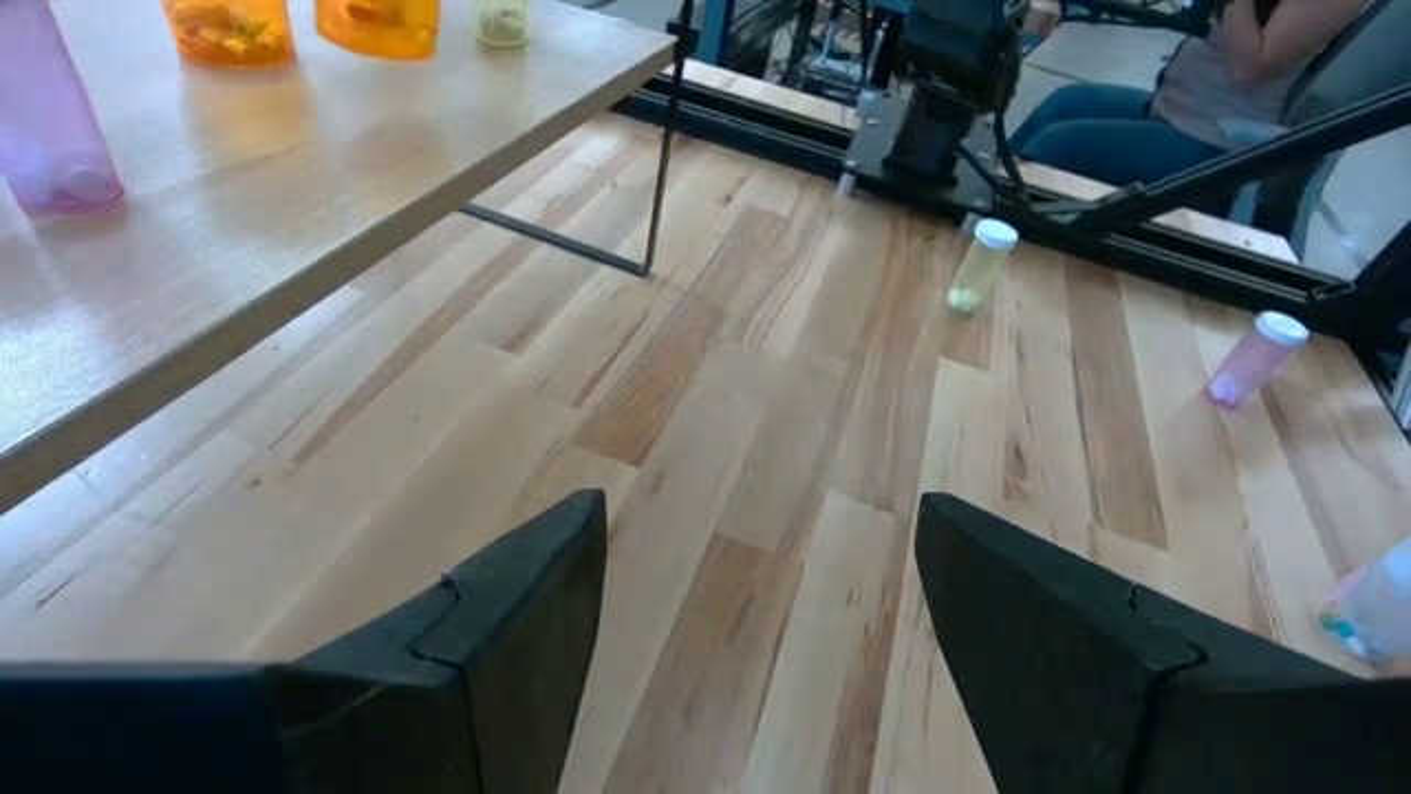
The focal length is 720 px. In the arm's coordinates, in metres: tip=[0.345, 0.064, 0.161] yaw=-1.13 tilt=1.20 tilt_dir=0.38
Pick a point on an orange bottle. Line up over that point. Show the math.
Orange bottle: pixel (232, 34)
Where the gripper would land: below the picture
Error right in the picture ≈ -0.186 m
Error up in the picture ≈ 0.213 m
Picture right, in the arm's axes = (cos(yaw), sin(yaw)) = (cos(-1.13), sin(-1.13)) = (0.427, -0.904)
Picture up, in the arm's axes = (-sin(yaw), cos(yaw)) = (0.904, 0.427)
Move = error right * picture right + error up * picture up = -0.186 * (0.427, -0.904) + 0.213 * (0.904, 0.427) = (0.113, 0.259) m
Target = tip + move = (0.345, 0.064) + (0.113, 0.259) = (0.458, 0.323) m
Distance to move = sqrt(0.113^2 + 0.259^2) = 0.283 m
Lined up before the move (within 0.02 m)? 0.283 >= 0.02, so no
